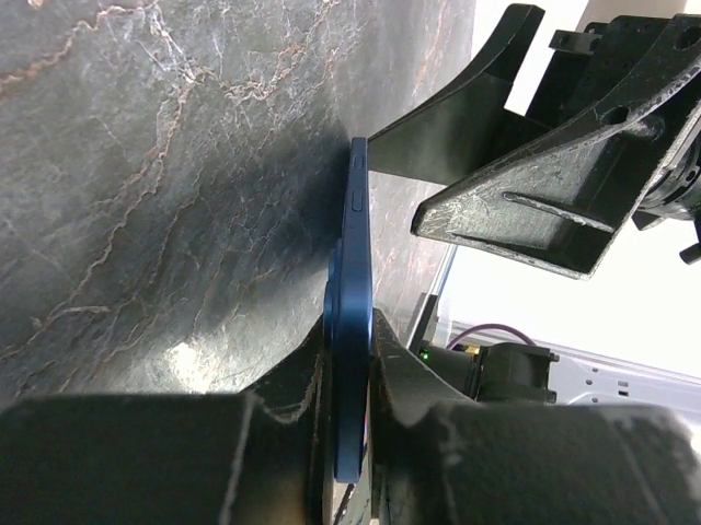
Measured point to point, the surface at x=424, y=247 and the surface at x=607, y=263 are forty centimetres apart.
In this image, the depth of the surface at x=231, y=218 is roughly fourteen centimetres.
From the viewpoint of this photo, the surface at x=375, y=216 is twenty-eight centimetres away.
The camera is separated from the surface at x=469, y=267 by seventy-seven centimetres.
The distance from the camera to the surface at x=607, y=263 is sixty-nine centimetres.
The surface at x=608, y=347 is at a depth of seventy-five centimetres.
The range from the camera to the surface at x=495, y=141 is twenty-four centimetres.
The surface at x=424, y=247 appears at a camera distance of forty-six centimetres.
